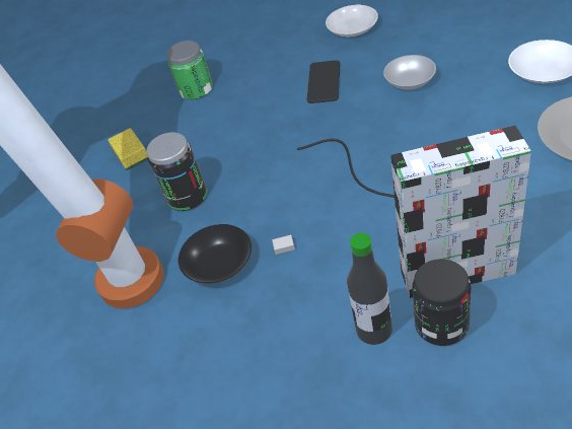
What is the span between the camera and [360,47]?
1642 mm

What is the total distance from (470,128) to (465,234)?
426 mm

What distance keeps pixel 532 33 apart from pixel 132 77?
3.292ft

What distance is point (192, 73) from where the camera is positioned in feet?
5.13

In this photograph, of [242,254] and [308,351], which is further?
[242,254]

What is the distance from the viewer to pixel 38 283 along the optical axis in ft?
4.28

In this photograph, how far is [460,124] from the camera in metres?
1.39

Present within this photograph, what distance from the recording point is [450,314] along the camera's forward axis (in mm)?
979

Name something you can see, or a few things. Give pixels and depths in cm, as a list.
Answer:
- block (283,244): 123.3 cm
- box (462,204): 96.9 cm
- bowl (214,254): 126.5 cm

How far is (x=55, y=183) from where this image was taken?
102.1 cm

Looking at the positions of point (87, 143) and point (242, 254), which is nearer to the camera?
point (242, 254)

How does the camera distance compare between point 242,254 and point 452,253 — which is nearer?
point 452,253

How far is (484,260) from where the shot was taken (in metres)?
1.07

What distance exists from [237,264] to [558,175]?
2.053 ft

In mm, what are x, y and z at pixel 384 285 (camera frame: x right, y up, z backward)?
(147, -106, -980)

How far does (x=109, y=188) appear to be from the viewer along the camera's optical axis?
111.9 centimetres

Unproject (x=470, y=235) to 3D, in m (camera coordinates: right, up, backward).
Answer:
(0.286, -0.033, -1.024)

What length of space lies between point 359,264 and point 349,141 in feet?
1.73
